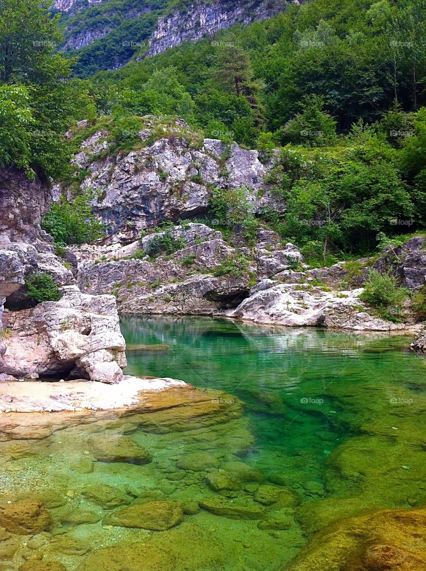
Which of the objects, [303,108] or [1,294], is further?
[303,108]

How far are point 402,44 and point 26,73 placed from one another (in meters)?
42.0

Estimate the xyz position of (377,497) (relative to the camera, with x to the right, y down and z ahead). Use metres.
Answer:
(2.19, 2.81, 5.04)

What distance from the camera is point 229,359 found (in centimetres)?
1502

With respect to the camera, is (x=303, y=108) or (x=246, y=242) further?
(x=303, y=108)

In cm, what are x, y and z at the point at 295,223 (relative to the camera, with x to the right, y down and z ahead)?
(729, -548, 3366)

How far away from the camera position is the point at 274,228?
35.9 metres

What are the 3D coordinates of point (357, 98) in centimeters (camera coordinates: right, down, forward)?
(1687, -2184, 4425)

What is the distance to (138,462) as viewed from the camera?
609cm

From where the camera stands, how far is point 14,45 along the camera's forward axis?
15.6 metres

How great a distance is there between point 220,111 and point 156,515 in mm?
49160

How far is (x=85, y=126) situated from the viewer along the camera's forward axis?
4462 centimetres

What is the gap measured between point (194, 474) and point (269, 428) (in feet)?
8.21

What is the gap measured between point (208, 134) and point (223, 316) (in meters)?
22.5

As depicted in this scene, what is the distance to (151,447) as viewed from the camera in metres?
6.72

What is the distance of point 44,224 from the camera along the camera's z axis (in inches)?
1113

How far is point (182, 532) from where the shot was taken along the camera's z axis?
14.1 ft

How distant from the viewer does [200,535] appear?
427 centimetres

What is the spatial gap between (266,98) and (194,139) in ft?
59.9

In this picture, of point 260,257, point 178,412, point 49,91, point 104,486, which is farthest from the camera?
point 260,257

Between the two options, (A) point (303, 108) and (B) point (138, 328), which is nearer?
(B) point (138, 328)

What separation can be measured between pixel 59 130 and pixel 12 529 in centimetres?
1510

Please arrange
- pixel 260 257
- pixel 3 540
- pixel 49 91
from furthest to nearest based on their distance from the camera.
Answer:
pixel 260 257, pixel 49 91, pixel 3 540
